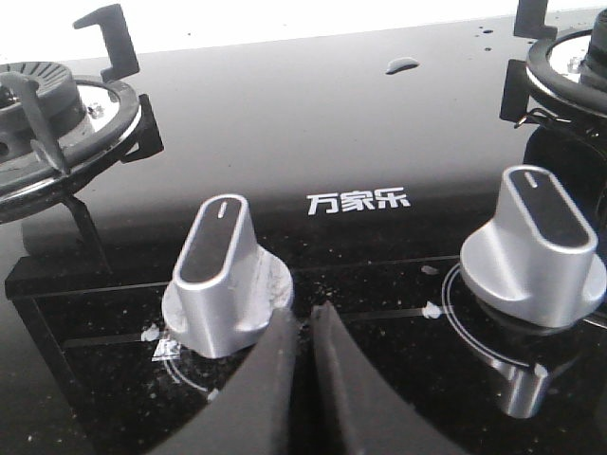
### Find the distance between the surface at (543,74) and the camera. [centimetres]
29.3 cm

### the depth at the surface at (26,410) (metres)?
0.148 m

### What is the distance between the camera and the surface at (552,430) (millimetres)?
127 mm

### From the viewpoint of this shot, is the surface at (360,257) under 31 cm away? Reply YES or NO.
YES

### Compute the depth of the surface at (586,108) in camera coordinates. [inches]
10.2 in

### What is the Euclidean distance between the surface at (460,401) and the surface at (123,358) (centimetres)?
11.0 cm

